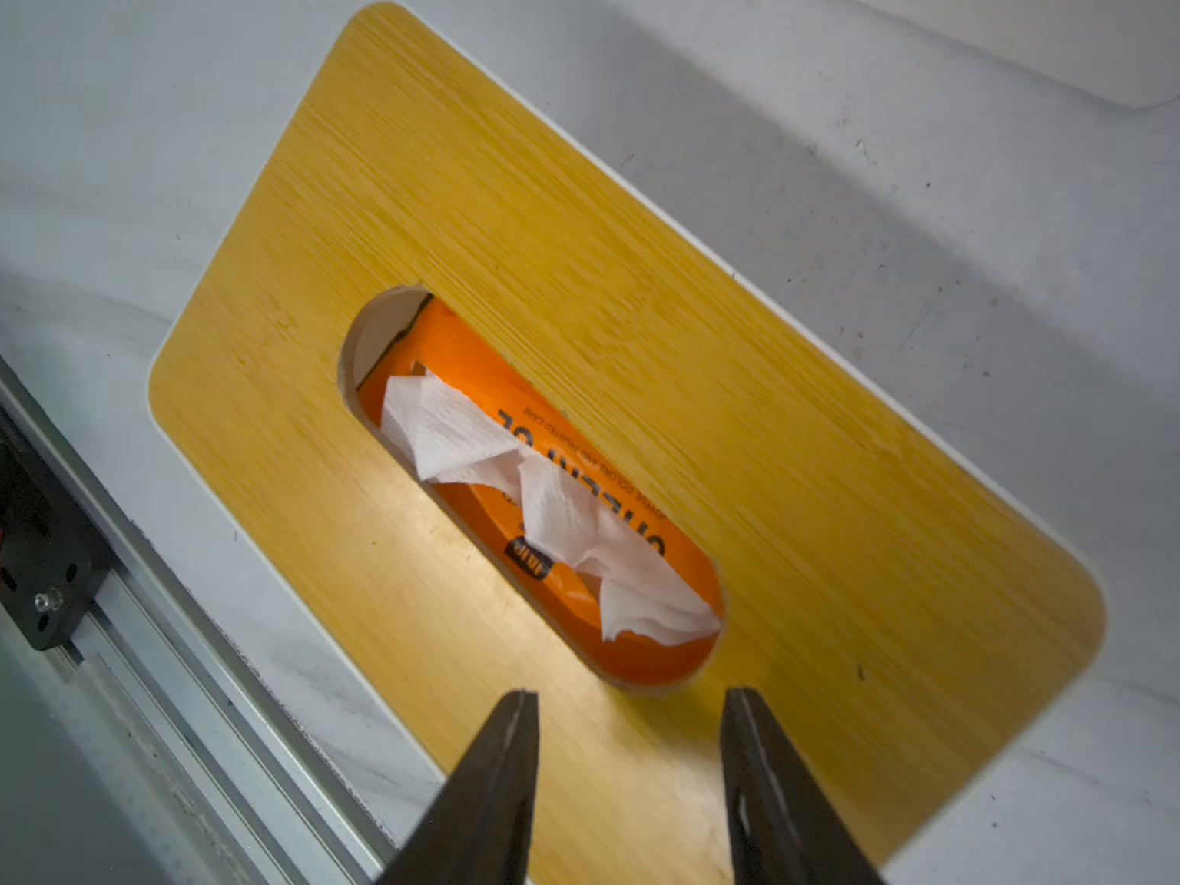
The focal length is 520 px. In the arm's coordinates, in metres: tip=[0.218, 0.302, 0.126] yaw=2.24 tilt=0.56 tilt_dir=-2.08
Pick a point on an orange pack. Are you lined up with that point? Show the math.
Orange pack: pixel (442, 349)
Where the gripper would land: (653, 673)
Gap right in the picture ≈ -0.057 m
Gap up in the picture ≈ 0.070 m
Picture right, in the arm's axes = (cos(yaw), sin(yaw)) = (cos(2.24), sin(2.24)) = (-0.620, 0.784)
Picture up, in the arm's axes = (-sin(yaw), cos(yaw)) = (-0.784, -0.620)
Move = gap right × picture right + gap up × picture up = -0.057 × (-0.620, 0.784) + 0.070 × (-0.784, -0.620) = (-0.020, -0.088) m
Goal = tip + move = (0.218, 0.302) + (-0.020, -0.088) = (0.198, 0.214) m
Length of the move = √((-0.020)² + (-0.088)²) = 0.090 m
Lined up (within 0.02 m)? 0.090 ≥ 0.02, so no
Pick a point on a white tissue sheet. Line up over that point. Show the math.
White tissue sheet: pixel (446, 435)
Where the gripper would land: (653, 673)
Gap right in the picture ≈ -0.051 m
Gap up in the picture ≈ 0.050 m
Picture right, in the arm's axes = (cos(yaw), sin(yaw)) = (cos(2.24), sin(2.24)) = (-0.620, 0.784)
Picture up, in the arm's axes = (-sin(yaw), cos(yaw)) = (-0.784, -0.620)
Move = gap right × picture right + gap up × picture up = -0.051 × (-0.620, 0.784) + 0.050 × (-0.784, -0.620) = (-0.008, -0.071) m
Goal = tip + move = (0.218, 0.302) + (-0.008, -0.071) = (0.210, 0.231) m
Length of the move = √((-0.008)² + (-0.071)²) = 0.071 m
Lined up already (within 0.02 m)? 0.071 ≥ 0.02, so no
